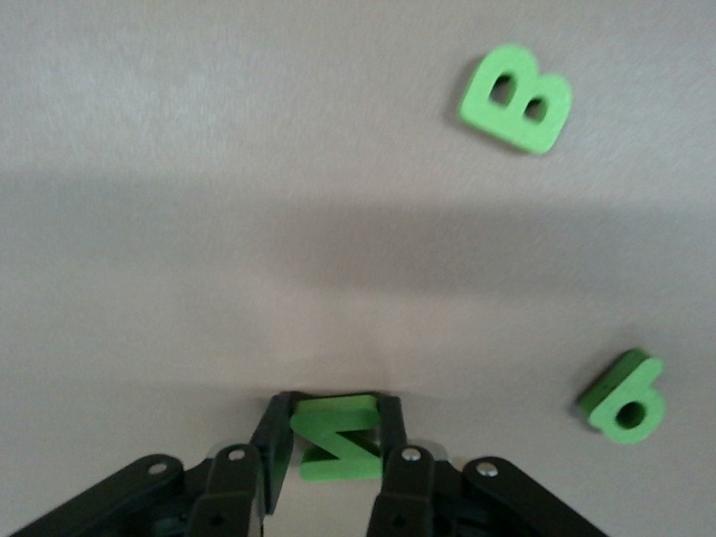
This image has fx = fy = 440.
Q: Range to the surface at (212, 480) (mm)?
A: around 104 millimetres
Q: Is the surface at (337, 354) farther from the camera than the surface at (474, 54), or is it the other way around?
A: the surface at (337, 354)
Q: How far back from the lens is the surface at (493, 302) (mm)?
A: around 153 millimetres
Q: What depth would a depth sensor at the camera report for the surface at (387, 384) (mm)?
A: around 159 millimetres
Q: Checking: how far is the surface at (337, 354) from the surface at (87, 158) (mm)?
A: around 105 millimetres
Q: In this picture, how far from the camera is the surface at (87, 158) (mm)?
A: around 138 millimetres
